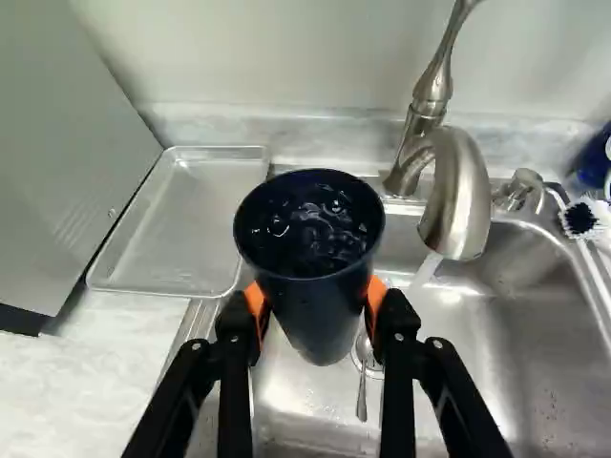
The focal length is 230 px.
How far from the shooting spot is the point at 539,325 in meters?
0.38

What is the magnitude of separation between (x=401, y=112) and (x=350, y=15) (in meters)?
0.17

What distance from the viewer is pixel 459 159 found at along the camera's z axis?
0.593 ft

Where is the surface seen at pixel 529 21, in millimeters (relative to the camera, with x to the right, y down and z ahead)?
(284, -286, 284)

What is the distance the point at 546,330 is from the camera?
1.204ft

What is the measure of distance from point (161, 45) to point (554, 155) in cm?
71.0

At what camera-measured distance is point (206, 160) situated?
491 mm

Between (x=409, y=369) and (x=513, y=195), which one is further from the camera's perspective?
(x=513, y=195)

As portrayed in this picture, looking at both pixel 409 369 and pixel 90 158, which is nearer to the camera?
pixel 409 369

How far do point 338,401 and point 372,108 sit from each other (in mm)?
543

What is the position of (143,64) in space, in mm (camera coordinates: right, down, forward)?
(-302, -307, 395)

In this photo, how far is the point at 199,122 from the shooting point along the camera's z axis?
45.0 centimetres

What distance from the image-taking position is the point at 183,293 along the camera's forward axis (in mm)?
332

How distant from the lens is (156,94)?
17.32 inches

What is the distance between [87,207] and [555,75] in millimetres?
735

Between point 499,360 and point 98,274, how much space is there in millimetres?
714

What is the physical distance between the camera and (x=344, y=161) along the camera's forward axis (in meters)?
0.48

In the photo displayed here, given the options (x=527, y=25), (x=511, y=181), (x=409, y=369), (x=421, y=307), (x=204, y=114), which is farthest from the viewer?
(x=421, y=307)

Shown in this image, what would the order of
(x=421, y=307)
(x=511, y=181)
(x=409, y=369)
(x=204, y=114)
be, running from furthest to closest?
(x=421, y=307)
(x=204, y=114)
(x=511, y=181)
(x=409, y=369)

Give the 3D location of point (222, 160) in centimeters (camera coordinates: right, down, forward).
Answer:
(-19.6, -16.5, 48.7)

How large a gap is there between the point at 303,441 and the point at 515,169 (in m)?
0.64

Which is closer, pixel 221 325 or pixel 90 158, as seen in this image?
pixel 221 325

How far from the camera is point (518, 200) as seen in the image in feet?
1.27
